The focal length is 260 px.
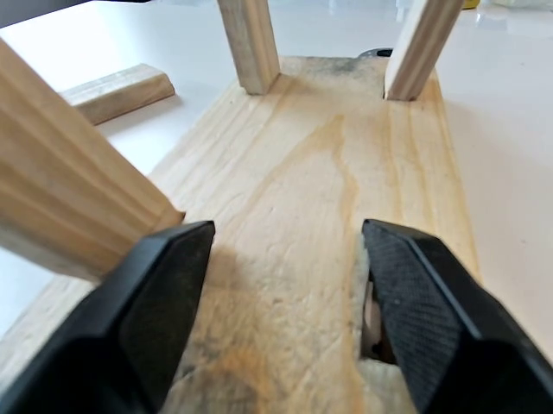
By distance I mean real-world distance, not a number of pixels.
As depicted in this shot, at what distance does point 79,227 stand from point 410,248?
93 millimetres

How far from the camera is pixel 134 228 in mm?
95

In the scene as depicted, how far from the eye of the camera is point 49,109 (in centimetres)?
7.1

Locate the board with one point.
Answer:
(320, 181)

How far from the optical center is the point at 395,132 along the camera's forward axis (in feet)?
0.455

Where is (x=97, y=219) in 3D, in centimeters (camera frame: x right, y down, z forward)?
(-5.6, 0.0, 8.1)

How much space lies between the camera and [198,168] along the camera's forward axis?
0.135 metres

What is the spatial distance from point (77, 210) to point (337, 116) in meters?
0.132

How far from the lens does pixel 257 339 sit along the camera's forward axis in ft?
0.261

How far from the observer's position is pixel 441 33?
5.24 inches

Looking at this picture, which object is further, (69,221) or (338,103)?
(338,103)

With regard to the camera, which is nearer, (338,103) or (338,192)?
(338,192)

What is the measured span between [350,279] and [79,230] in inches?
3.38

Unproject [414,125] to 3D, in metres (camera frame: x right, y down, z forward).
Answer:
(0.072, -0.051, 0.142)

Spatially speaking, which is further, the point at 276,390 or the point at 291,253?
the point at 291,253

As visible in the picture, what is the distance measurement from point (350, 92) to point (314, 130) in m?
0.047

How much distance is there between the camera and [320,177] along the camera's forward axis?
4.79 inches

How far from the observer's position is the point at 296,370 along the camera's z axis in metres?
0.074
